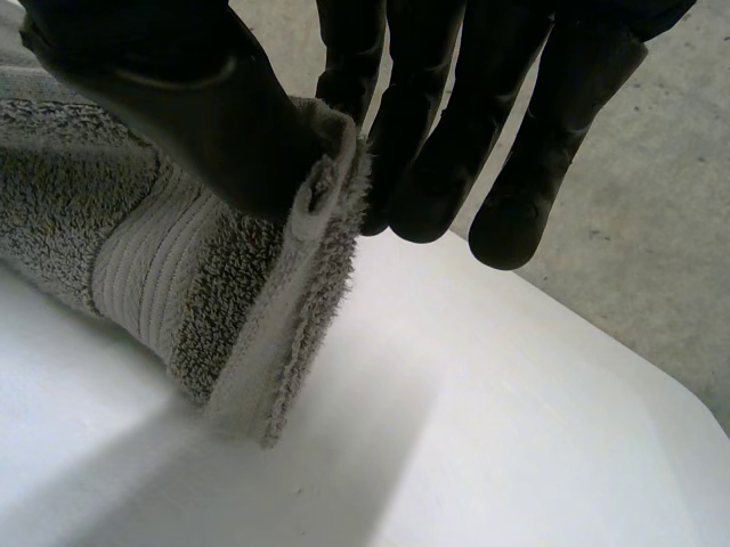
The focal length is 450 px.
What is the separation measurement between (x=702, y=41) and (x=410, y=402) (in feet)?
1.900

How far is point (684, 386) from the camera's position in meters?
0.608

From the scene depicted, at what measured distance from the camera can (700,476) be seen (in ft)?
1.217

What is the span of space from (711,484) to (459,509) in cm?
30.7

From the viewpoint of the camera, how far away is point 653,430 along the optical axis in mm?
400

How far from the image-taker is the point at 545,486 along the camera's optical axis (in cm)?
24.5

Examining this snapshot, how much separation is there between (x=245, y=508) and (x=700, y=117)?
65.3cm

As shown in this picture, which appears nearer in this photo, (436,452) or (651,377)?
(436,452)

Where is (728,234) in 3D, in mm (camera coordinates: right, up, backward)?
(458, 45, -554)

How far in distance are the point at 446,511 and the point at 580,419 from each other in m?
0.191

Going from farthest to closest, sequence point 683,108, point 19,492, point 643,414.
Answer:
1. point 683,108
2. point 643,414
3. point 19,492

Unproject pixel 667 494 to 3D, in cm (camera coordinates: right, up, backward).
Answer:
(21.6, -15.8, -31.3)

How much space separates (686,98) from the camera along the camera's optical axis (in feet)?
1.775

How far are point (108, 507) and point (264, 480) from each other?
50 millimetres

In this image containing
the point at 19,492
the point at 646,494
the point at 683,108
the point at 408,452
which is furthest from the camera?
the point at 683,108

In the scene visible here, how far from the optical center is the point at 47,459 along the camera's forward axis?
0.131 meters

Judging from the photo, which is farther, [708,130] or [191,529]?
[708,130]

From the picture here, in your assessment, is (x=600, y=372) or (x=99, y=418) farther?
(x=600, y=372)

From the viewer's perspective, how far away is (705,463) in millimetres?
401

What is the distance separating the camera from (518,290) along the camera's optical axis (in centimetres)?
57.9

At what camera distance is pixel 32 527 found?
0.381 ft

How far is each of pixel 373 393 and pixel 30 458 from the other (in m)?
0.148

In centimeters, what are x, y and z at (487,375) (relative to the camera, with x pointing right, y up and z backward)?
(9.0, -7.5, -31.9)
